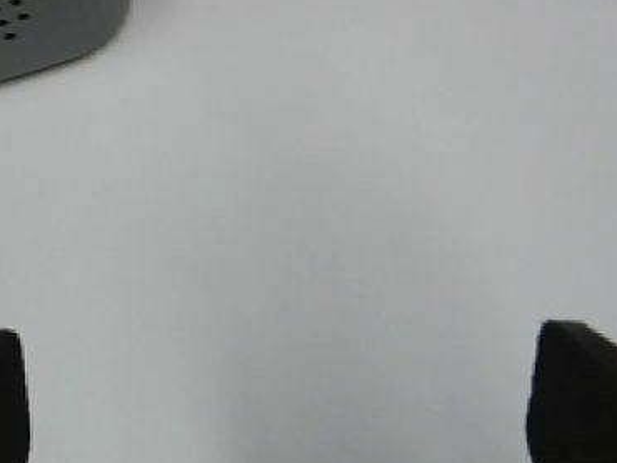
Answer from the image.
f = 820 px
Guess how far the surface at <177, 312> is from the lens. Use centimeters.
37.2 centimeters.

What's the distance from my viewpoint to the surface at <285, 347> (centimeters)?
36.3 centimeters.

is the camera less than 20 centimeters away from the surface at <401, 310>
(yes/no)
No.

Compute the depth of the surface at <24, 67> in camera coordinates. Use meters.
0.420 meters.

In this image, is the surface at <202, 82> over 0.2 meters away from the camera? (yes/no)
Yes.

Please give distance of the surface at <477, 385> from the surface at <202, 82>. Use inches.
8.0 inches.

